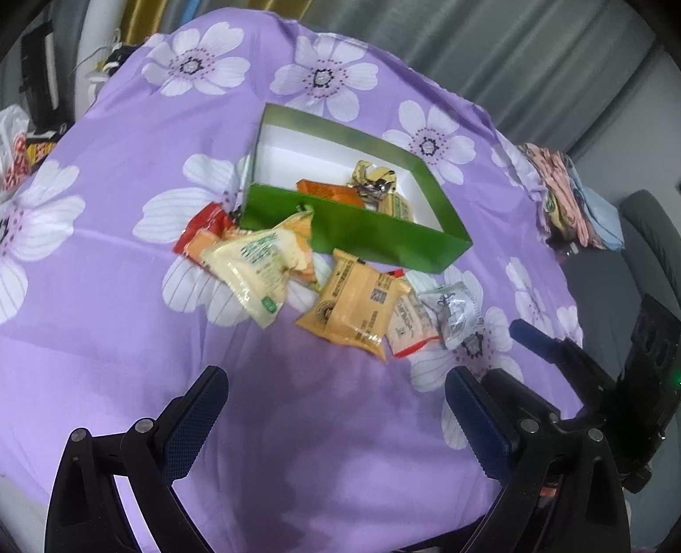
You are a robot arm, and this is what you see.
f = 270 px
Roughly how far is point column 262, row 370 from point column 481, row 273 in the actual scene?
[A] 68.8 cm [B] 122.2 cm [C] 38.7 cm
C
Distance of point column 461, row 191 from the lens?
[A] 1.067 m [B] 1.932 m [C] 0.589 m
C
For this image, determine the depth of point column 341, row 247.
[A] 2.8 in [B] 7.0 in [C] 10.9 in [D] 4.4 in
C
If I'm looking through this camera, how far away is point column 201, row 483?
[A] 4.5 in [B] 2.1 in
A
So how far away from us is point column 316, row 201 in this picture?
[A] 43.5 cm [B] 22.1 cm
B
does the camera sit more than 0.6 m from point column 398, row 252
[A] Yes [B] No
B
